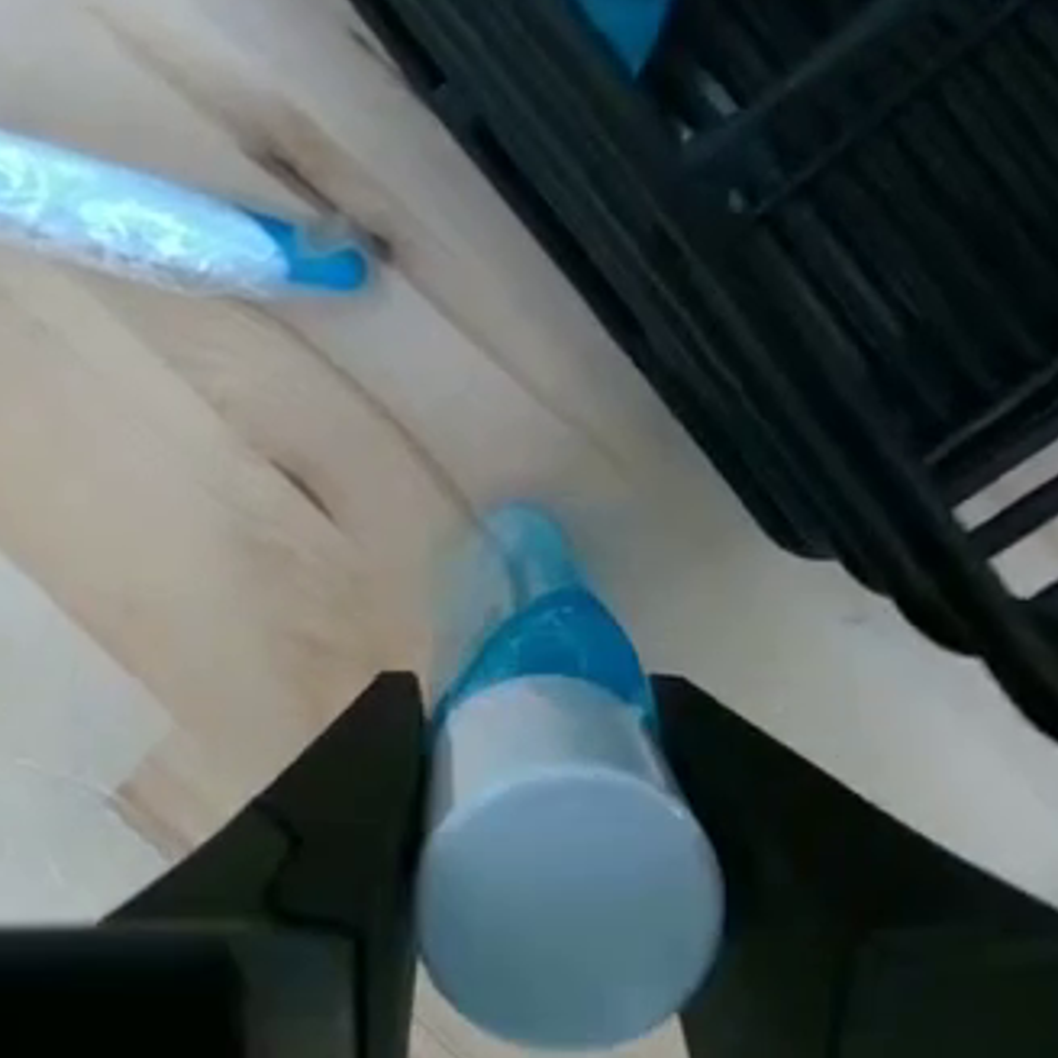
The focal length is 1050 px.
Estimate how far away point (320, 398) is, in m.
0.16
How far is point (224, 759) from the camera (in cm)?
17.5
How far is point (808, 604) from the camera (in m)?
0.15
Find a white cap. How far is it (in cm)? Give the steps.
Location: (553, 801)
Edge pixels: (569, 678), (569, 1046)
Size in the image = 1046 − 678 = 368 px
Physical size ≈ 2.7 cm
Depth = focal length × physical size / size in the image = 1050 × 2.7 / 368 = 7.7 cm
